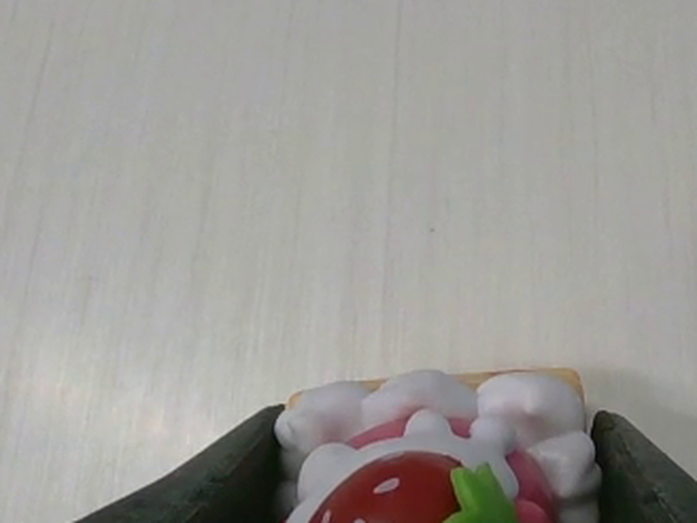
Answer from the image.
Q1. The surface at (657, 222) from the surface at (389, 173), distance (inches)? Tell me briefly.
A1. Approximately 2.4 inches.

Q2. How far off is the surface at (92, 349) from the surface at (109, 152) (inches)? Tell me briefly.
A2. Around 1.9 inches.

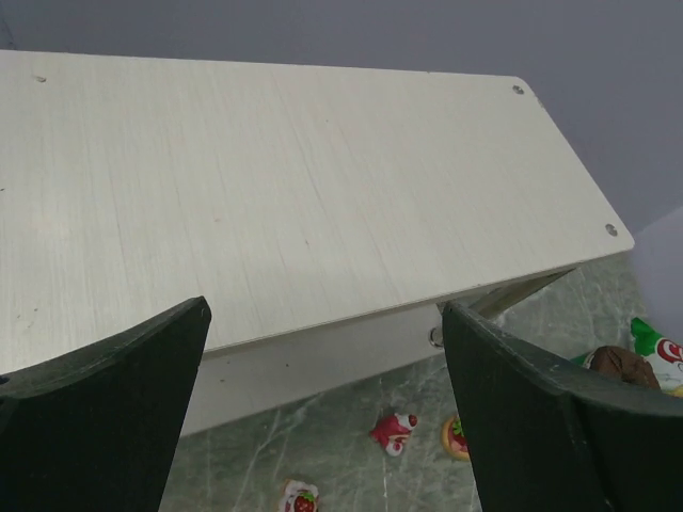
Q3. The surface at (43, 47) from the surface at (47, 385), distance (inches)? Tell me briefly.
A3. Approximately 26.6 inches.

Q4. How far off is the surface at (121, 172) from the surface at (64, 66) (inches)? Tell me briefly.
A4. Around 3.3 inches.

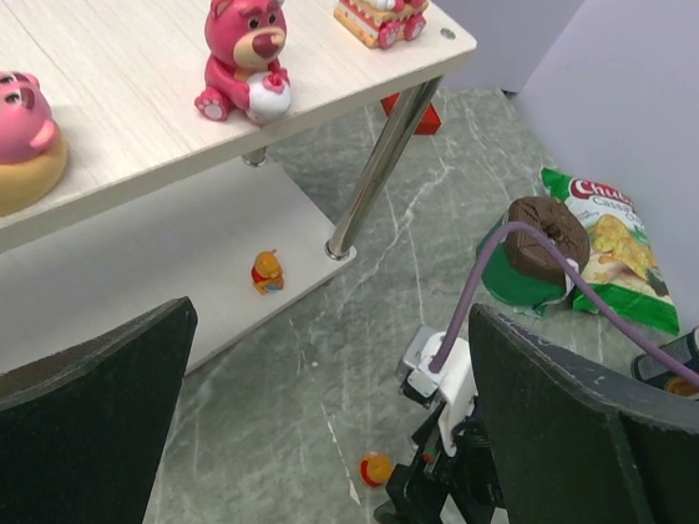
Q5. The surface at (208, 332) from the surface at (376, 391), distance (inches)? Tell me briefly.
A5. Approximately 8.1 inches.

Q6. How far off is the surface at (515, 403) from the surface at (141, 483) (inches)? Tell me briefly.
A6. Around 3.5 inches.

